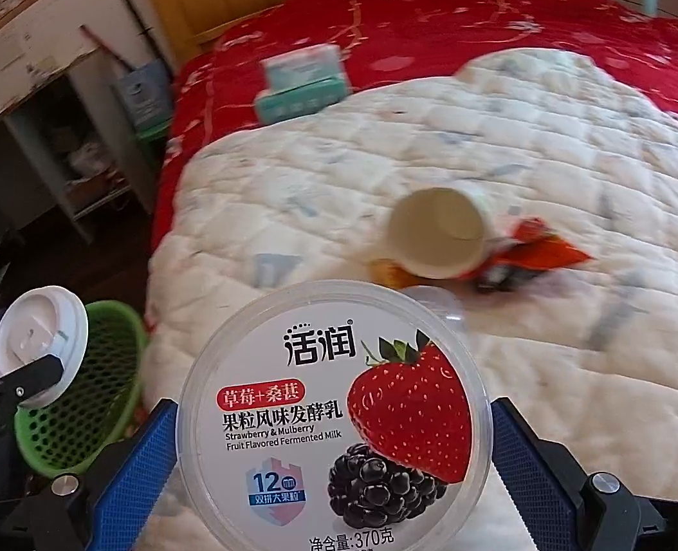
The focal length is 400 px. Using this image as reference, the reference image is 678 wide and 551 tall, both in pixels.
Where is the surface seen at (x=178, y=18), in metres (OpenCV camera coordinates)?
(-0.691, -1.134, 1.367)

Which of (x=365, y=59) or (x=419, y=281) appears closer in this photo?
(x=419, y=281)

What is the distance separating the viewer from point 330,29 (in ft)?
3.533

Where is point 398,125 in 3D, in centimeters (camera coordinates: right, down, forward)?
(7.9, -19.9, 49.5)

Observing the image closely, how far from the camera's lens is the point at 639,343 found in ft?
0.656

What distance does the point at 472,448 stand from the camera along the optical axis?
97 mm

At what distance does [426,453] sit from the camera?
0.096 metres

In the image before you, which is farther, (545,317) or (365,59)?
(365,59)

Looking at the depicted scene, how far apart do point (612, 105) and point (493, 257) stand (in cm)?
44.9

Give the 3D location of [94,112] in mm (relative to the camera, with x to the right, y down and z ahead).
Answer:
(-957, -659, 1255)

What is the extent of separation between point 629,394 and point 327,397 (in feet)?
0.660

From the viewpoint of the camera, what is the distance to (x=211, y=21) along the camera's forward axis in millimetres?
1418

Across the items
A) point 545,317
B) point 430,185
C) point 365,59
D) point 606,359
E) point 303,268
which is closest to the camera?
point 606,359

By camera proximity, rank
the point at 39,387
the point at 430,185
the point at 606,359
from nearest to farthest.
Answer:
1. the point at 39,387
2. the point at 606,359
3. the point at 430,185

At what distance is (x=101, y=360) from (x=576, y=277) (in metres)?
0.668

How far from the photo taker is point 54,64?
1365 mm

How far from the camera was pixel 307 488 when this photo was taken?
0.307ft

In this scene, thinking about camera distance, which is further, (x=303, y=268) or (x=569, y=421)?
(x=303, y=268)

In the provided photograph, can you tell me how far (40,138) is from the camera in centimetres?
128.7

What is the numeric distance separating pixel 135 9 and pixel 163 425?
2.000 meters

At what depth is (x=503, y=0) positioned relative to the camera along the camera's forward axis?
1094mm

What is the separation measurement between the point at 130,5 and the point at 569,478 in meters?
2.070

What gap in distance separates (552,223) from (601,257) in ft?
0.191
